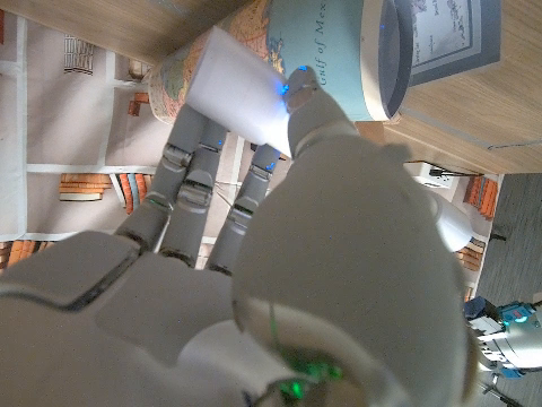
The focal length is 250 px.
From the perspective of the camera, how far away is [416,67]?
0.997 feet

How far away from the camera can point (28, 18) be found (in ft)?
1.563

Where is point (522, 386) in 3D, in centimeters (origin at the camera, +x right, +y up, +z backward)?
(137.1, -93.7, -155.5)

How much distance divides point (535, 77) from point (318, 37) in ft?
1.136

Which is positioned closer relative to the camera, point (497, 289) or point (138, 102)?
point (138, 102)

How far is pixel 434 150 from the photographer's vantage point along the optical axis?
725 millimetres

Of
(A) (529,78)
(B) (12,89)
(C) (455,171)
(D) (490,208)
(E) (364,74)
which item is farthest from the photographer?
(D) (490,208)

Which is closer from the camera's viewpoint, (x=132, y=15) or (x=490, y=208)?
(x=132, y=15)

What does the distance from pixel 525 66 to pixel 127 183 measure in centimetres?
73.3

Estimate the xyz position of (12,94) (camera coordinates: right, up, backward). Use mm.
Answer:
(-572, 224, -494)

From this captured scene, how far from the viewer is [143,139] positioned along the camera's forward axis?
59.7cm

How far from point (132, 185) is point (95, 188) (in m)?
0.085

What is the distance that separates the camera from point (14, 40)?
0.485m

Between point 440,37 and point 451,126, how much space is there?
1.116 feet

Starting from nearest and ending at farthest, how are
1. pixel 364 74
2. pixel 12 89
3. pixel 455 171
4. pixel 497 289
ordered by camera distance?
pixel 364 74
pixel 12 89
pixel 455 171
pixel 497 289

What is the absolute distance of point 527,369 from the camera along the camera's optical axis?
301 millimetres

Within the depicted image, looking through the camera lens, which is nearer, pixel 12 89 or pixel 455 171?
pixel 12 89

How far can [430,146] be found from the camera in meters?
0.705

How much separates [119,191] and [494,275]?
2.169 meters

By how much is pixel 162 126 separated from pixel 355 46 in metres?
0.536

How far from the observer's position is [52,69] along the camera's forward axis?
0.521 m

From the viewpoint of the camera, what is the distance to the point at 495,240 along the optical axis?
1.796m

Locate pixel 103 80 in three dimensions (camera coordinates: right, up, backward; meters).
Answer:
(-0.403, 0.271, -0.562)
